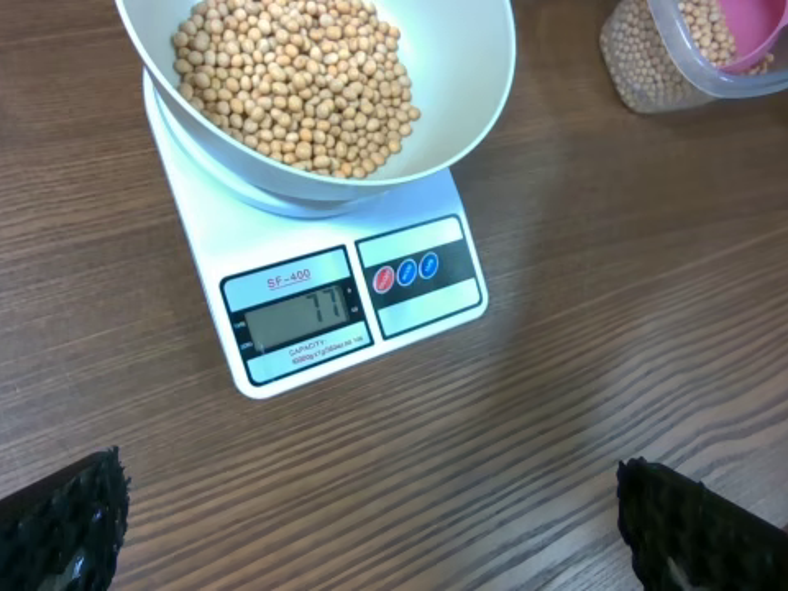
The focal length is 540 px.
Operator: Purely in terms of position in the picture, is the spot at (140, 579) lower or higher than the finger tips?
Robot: lower
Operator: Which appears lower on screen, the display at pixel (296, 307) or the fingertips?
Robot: the fingertips
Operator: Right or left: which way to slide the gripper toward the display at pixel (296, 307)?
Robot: left
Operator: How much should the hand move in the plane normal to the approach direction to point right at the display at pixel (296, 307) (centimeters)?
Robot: left by 4.5; down by 5.1
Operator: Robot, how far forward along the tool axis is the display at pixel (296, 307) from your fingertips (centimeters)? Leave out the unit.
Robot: 16.8
